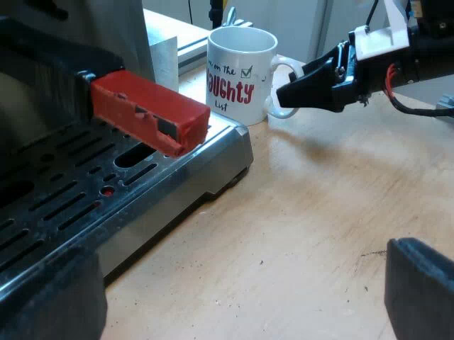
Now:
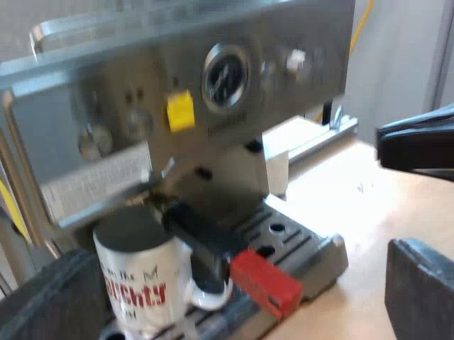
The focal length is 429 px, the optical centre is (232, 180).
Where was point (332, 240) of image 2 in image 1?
[235, 129]
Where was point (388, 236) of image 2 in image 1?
[294, 134]
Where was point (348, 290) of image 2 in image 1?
[254, 187]
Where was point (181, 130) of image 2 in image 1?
out of view
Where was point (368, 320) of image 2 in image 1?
[278, 214]
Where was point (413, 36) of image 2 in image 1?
out of view
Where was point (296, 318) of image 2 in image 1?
[198, 220]
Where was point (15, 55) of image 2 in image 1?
out of view
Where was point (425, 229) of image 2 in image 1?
[329, 124]
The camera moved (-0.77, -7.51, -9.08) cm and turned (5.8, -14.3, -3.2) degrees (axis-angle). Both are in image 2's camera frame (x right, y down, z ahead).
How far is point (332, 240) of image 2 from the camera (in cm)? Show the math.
Match in image 1: (235, 129)
Lens distortion: small
Corrected for the turn = (235, 129) rotated by (-5.8, 14.3, 3.2) degrees = (346, 175)
Shift in y = 175 - 240 = -65 px
Pixels from centre = 175 - 180 = -5 px
Depth = (focal length × move down - pixels from centre × move ahead) / shift = (429 × (-7.51) - (-5) × (-9.08)) / (-65) = (-3221.79 - 45.4) / (-65) = -3267.19 / (-65) = 50.3 cm
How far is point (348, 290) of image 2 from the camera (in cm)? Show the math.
Match in image 1: (254, 187)
Lens distortion: small
Corrected for the turn = (254, 187) rotated by (-5.8, 14.3, 3.2) degrees = (364, 237)
Shift in y = 237 - 290 = -53 px
Pixels from centre = 237 - 180 = 57 px
Depth = (focal length × move down - pixels from centre × move ahead) / shift = (429 × (-7.51) - 57 × (-9.08)) / (-53) = (-3221.79 - (-517.56)) / (-53) = -2704.23 / (-53) = 51.0 cm
